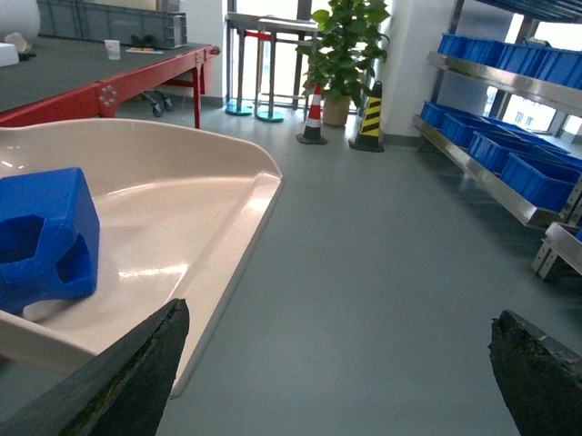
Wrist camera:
Between pixel 85,195 and pixel 114,371, the one lying at greater depth is pixel 85,195.
The real-world distance between pixel 94,213 and pixel 142,343 is approximately 203 millimeters.
Straight-line distance, pixel 556,51 to pixel 89,238: 2336 millimeters.
Of pixel 142,343 and pixel 169,267, the one farther from the camera is pixel 169,267.
Of pixel 89,238 and pixel 556,51, the one farther from the camera is pixel 556,51.
Pixel 94,213 lies at roughly 247 millimeters from the camera.
The direct distance between pixel 85,195 and pixel 169,267 works out to 71 millimeters.
